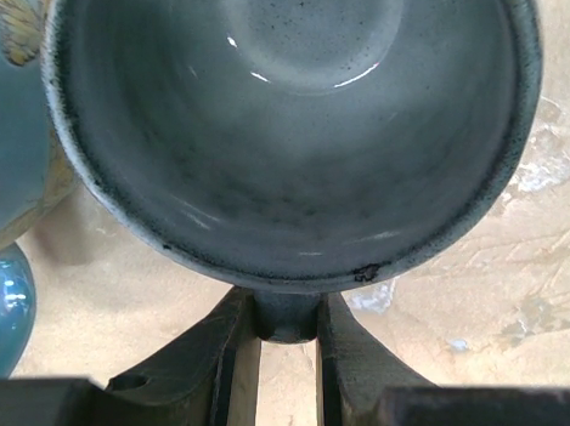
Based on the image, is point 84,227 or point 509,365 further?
point 509,365

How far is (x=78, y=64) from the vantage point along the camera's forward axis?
81mm

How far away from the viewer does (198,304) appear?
0.662 feet

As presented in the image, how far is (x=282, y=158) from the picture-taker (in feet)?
0.373

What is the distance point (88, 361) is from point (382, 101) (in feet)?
0.586

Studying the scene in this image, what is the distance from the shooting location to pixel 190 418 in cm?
6.1

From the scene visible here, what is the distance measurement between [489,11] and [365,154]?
43mm

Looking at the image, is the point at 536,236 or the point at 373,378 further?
the point at 536,236

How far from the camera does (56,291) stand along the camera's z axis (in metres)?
0.202

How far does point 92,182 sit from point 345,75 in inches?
2.46

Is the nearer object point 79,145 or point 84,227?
point 79,145

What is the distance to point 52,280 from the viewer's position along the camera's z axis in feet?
0.656

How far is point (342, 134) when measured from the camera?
0.114m

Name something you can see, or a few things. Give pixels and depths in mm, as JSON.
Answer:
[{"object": "glazed grey ceramic mug", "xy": [289, 98], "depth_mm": 116}]

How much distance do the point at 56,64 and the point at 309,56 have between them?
57 mm

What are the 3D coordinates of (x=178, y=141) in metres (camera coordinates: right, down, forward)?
(-0.023, -0.016, 0.104)

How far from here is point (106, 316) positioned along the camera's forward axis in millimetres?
206

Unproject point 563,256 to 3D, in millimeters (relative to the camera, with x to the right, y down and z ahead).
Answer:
(114, 18, 186)
